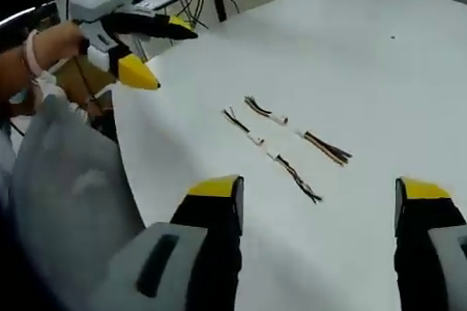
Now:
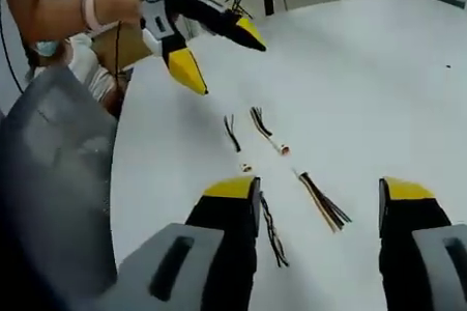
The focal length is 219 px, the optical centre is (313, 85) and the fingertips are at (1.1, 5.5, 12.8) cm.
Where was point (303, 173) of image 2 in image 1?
[306, 132]
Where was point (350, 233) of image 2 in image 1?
[353, 168]
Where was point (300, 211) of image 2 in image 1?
[313, 160]
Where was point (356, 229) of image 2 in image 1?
[357, 166]
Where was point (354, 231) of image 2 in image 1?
[356, 168]
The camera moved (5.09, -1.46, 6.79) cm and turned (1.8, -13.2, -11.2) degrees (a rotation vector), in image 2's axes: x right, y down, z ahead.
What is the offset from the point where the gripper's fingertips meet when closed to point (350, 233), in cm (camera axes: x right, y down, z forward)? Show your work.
Match in image 1: (353, 168)
Lens distortion: too large to triangulate
Estimated depth ≈ 15.7 cm
Right of the camera ≈ 3.2 cm
Down from the camera ≈ 12.8 cm
From the fingertips = (right, down, depth) - fingertips = (3.2, 12.8, 15.7) - (1.1, 5.5, 12.8) = (2.1, 7.3, 2.9) cm
Between the fingers? no
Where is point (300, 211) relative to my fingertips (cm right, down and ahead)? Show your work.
Match in image 1: (313, 160)
Lens distortion: significant, but it mostly cancels in the depth
With the camera's turn undone = (313, 160) rotated by (-1.8, 13.2, 11.2) degrees = (348, 173)
Parallax in x = 348 - 300 = 48 px
Pixels from centre = 348 - 313 = 35 px
Depth = (focal length * move right - pixels from centre * move ahead) / parallax = (219 * 5.09 - 35 * 6.79) / 48 = (1114.71 - 237.65) / 48 = 877.06 / 48 = 18.3 cm
Right of the camera ≈ -1.2 cm
Down from the camera ≈ 12.0 cm
From the fingertips = (right, down, depth) - fingertips = (-1.2, 12.0, 18.3) - (1.1, 5.5, 12.8) = (-2.3, 6.5, 5.5) cm
Between the fingers? no
